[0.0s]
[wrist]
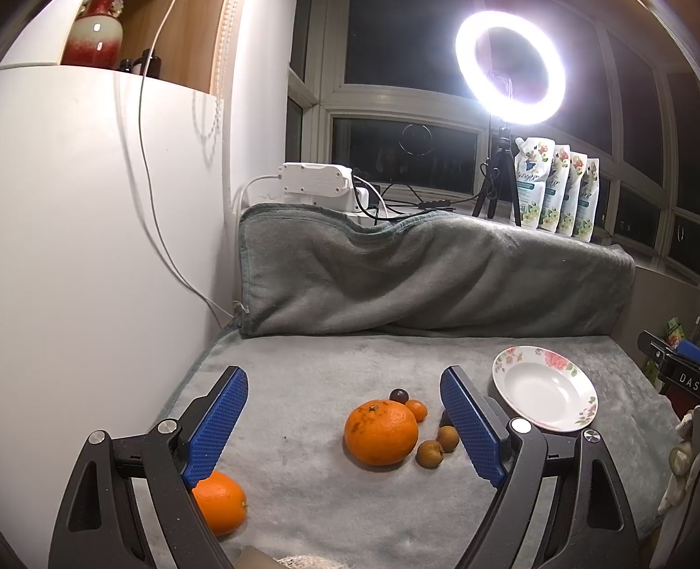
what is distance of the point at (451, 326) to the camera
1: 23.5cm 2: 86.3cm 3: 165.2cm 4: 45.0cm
4: 45.0cm
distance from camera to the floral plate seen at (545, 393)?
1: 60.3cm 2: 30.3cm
2: 30.3cm
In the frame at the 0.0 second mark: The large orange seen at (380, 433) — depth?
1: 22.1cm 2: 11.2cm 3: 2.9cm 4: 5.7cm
1: 22.1cm
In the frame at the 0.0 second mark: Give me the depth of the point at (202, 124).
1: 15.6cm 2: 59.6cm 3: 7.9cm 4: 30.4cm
4: 30.4cm
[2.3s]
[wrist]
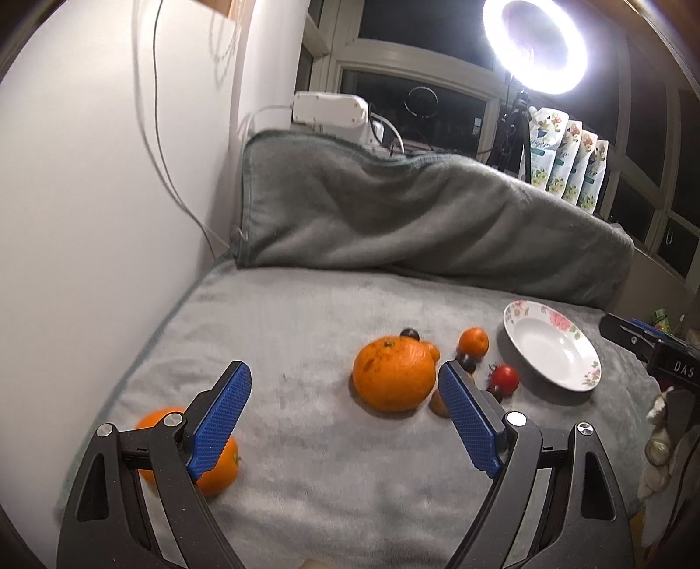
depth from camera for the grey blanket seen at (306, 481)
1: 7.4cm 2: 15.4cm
2: 15.4cm
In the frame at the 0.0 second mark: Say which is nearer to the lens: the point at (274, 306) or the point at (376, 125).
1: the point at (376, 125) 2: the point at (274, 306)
2: the point at (274, 306)
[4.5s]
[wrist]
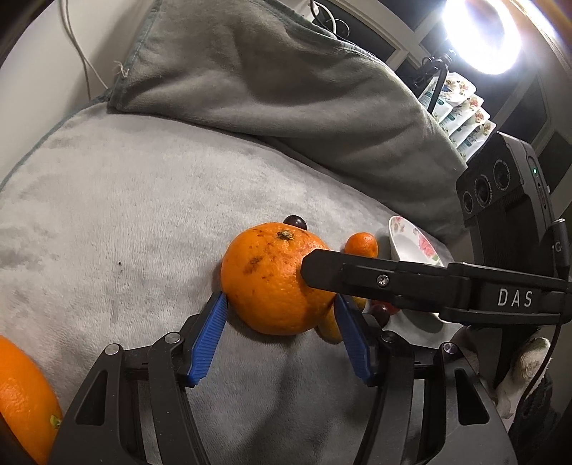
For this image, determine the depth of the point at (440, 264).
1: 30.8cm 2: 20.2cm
1: 30.8cm
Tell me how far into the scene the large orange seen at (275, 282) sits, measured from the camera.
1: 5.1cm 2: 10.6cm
2: 10.6cm
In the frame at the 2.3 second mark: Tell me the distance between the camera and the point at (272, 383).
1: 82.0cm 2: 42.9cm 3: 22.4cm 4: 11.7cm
3: 22.4cm
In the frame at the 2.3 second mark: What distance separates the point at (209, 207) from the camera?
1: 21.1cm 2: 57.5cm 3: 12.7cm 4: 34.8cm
4: 34.8cm
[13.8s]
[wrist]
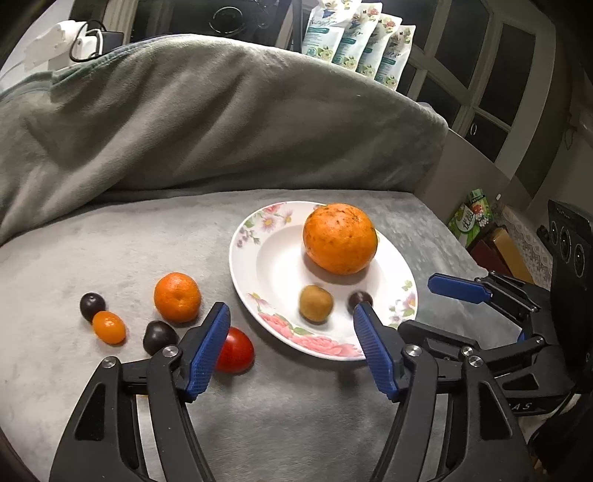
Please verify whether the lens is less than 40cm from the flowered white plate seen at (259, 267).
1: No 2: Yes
2: Yes
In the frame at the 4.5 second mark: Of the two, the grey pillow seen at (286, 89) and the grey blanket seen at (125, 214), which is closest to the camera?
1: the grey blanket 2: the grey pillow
1: the grey blanket
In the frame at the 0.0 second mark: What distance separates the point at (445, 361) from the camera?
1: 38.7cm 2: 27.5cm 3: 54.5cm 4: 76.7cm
1: 38.7cm
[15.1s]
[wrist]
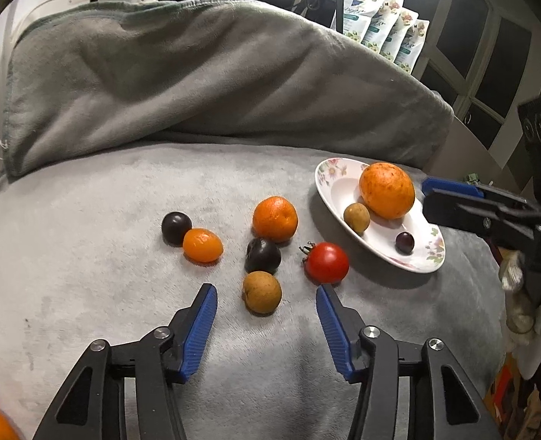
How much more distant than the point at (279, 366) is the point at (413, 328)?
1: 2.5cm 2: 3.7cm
2: 3.7cm
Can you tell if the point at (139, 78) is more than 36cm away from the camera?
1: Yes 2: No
2: No
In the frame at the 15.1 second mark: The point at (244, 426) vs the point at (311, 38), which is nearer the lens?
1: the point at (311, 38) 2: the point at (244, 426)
2: the point at (244, 426)
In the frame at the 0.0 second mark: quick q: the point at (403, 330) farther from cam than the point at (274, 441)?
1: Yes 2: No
1: Yes
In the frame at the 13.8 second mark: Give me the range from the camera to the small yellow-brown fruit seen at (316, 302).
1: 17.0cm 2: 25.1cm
1: 17.0cm
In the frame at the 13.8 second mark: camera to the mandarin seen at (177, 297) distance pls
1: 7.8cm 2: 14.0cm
2: 14.0cm
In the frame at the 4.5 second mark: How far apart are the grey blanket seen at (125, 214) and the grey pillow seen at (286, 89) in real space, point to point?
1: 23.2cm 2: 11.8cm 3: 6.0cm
1: 23.2cm
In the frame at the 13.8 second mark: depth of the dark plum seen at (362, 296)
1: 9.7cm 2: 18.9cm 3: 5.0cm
2: 18.9cm
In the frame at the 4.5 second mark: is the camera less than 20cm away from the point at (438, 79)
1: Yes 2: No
2: No
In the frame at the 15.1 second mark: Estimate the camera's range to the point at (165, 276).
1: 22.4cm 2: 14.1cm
2: 14.1cm
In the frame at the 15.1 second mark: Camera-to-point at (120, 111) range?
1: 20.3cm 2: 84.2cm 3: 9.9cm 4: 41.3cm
1: 20.3cm
